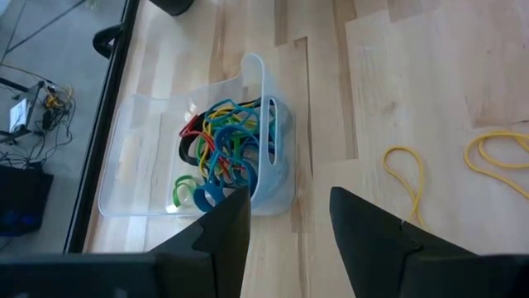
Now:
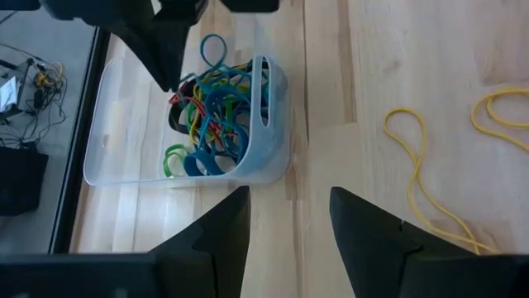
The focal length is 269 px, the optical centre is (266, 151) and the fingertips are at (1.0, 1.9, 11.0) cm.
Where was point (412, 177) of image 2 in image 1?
[411, 213]
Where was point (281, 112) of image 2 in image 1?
[286, 148]
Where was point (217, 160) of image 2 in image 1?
[225, 191]
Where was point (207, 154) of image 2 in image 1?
[215, 186]
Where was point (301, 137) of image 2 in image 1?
[305, 172]
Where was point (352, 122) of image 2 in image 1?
[353, 158]
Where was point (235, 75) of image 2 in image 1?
[242, 112]
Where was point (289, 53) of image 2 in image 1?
[293, 91]
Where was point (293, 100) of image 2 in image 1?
[298, 136]
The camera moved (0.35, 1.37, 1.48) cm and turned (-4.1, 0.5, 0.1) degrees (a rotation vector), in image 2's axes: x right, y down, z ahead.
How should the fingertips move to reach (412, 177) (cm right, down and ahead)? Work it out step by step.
Same point in image 1: (411, 213)
Lens distortion: small
With the camera's turn undone = (411, 213) rotated by (4.1, -0.5, -0.1) degrees = (406, 193)
Shift in y = 193 - 177 = 16 px
Pixels from centre = 193 - 151 = 42 px
Depth = (focal length · move down - pixels from centre · move ahead) / shift = (269 · 1.37 - 42 · 1.48) / 16 = (368.53 - 62.16) / 16 = 306.37 / 16 = 19.1 cm
Right of the camera = (x - centre x) · depth / focal length = (412 - 266) · 19.1 / 269 = 10.4 cm
Down from the camera = (y - centre y) · depth / focal length = (177 - 151) · 19.1 / 269 = 1.8 cm
From the fingertips = (right, down, depth) - fingertips = (10.4, 1.8, 19.1) - (1.0, 1.9, 11.0) = (9.4, -0.1, 8.1) cm
Between the fingers? no
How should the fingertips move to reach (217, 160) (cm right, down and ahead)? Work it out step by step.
Same point in image 1: (225, 191)
Lens distortion: small
With the camera's turn undone = (225, 191) rotated by (4.1, -0.5, -0.1) degrees = (223, 172)
Shift in y = 172 - 160 = 12 px
Pixels from centre = 172 - 151 = 21 px
Depth = (focal length · move down - pixels from centre · move ahead) / shift = (269 · 1.37 - 21 · 1.48) / 12 = (368.53 - 31.08) / 12 = 337.45 / 12 = 28.1 cm
Right of the camera = (x - centre x) · depth / focal length = (217 - 266) · 28.1 / 269 = -5.1 cm
Down from the camera = (y - centre y) · depth / focal length = (160 - 151) · 28.1 / 269 = 0.9 cm
From the fingertips = (right, down, depth) - fingertips = (-5.1, 0.9, 28.1) - (1.0, 1.9, 11.0) = (-6.1, -1.0, 17.1) cm
Between the fingers? no
